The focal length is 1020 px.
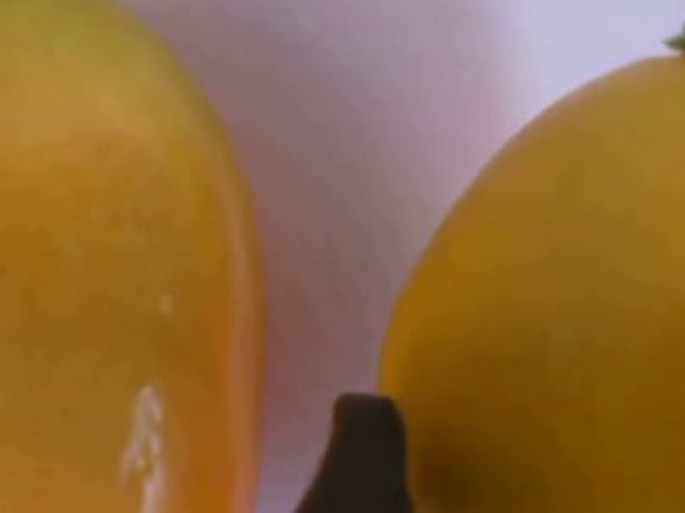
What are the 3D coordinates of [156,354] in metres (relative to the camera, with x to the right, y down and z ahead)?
(-0.026, 0.014, 0.145)

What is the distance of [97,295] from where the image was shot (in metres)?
0.14

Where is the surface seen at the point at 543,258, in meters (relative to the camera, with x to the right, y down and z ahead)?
(0.019, 0.000, 0.096)

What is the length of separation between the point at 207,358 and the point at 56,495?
0.094 ft

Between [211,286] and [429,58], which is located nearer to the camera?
[211,286]

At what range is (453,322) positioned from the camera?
10.2 centimetres

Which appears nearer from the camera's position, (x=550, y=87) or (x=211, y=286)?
(x=211, y=286)

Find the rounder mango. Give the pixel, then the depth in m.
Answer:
(621, 349), 0.091 m

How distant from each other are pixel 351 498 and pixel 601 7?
11.8 cm

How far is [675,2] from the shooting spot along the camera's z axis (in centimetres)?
17.6

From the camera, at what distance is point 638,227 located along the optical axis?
0.09 metres

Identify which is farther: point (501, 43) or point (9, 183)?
point (501, 43)

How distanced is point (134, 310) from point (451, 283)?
0.184 ft

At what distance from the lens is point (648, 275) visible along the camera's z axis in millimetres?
91

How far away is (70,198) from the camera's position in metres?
0.14

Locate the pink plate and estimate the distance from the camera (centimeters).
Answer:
(385, 44), 18.2 centimeters

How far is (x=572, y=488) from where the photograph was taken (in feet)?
0.30

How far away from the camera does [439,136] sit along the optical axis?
0.18 meters

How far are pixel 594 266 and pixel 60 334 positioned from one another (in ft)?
0.26
